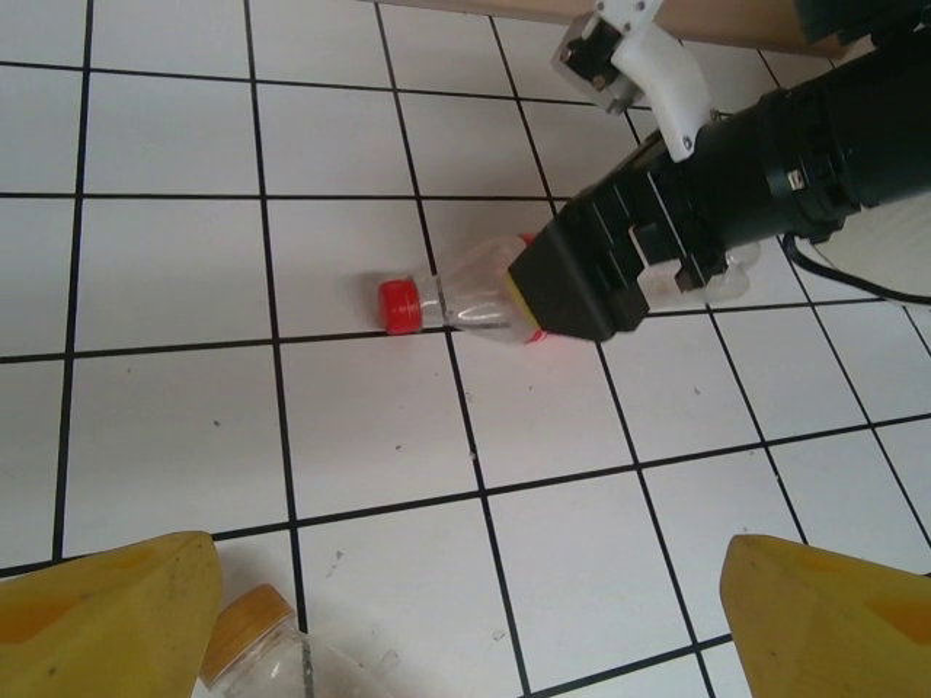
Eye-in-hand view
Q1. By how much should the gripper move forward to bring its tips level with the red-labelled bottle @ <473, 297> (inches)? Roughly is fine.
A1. 11

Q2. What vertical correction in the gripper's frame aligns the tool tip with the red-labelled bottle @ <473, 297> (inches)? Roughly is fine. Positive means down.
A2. 2

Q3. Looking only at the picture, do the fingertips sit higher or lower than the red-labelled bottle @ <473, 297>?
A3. lower

